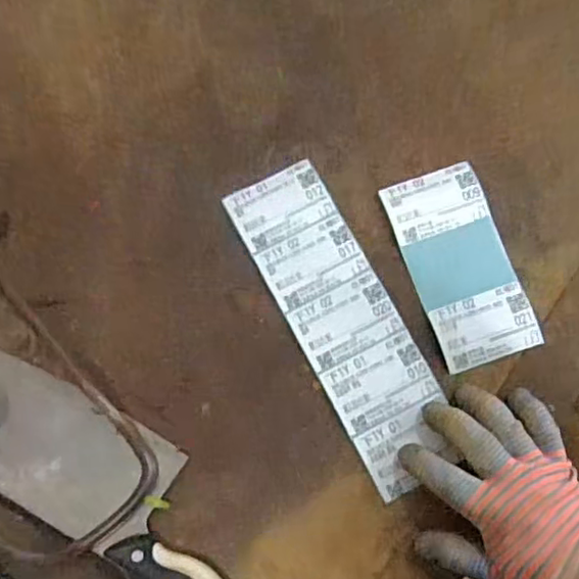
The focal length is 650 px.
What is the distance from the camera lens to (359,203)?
0.494 meters

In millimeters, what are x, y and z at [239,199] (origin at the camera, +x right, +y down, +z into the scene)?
(-34, -64, 513)

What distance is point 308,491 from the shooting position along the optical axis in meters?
0.437

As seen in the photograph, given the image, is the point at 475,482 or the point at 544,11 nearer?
the point at 475,482

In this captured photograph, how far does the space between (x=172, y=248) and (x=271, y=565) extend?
0.244 m

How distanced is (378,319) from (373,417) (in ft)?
0.233

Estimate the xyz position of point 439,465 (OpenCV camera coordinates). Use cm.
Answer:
(9.7, 11.4, 39.9)

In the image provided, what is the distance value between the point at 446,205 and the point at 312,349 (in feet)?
0.479

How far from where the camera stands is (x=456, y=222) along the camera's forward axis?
477mm

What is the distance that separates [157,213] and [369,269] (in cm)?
16.9

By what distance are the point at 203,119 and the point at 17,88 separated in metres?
0.148

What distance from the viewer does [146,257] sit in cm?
51.7

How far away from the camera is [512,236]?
1.563 ft

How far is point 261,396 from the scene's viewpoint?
461mm

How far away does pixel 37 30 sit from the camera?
0.592 m

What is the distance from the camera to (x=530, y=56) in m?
0.528

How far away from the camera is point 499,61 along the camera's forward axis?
52.8 centimetres

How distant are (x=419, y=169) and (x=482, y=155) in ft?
0.167

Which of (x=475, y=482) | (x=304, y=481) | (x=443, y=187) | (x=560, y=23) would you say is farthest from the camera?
(x=560, y=23)

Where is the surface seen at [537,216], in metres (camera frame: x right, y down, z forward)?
(0.188, -0.055, 0.480)

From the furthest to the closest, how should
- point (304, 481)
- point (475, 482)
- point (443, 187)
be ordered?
point (443, 187) > point (304, 481) > point (475, 482)

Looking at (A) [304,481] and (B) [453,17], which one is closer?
(A) [304,481]
